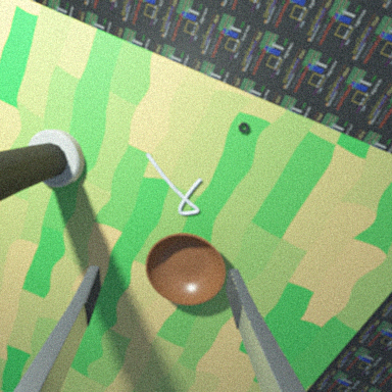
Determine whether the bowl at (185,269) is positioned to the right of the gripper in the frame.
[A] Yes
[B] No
[A] Yes
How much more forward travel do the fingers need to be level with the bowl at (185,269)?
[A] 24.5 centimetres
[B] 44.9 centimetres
[A] 24.5 centimetres
